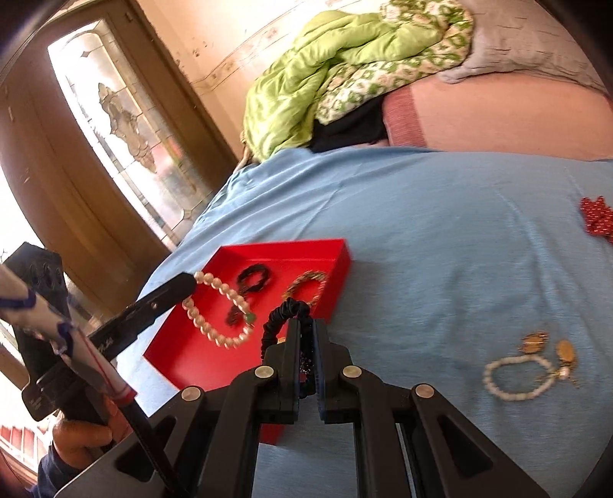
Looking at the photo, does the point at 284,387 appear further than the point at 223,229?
No

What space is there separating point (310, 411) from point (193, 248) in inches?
18.64

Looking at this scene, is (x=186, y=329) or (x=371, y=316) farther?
(x=186, y=329)

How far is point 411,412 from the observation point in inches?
2.48

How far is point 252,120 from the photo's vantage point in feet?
2.291

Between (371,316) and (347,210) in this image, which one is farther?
(347,210)

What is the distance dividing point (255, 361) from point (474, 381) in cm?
22.0

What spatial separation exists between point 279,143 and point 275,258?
46.1 cm

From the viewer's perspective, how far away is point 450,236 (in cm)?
25.2

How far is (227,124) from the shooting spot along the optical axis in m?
1.071

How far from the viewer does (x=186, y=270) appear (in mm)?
468

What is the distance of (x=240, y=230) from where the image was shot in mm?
483

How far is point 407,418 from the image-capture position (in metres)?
0.063

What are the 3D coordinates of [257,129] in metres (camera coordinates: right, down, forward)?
(-0.149, -0.447, 0.676)

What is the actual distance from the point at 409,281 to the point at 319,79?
63.8 cm

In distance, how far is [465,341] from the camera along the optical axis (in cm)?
16.3

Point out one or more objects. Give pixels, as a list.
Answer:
- pearl bracelet (215, 307)
- black bracelet (280, 318)

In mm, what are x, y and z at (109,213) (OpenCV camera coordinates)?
(-795, -211, 708)
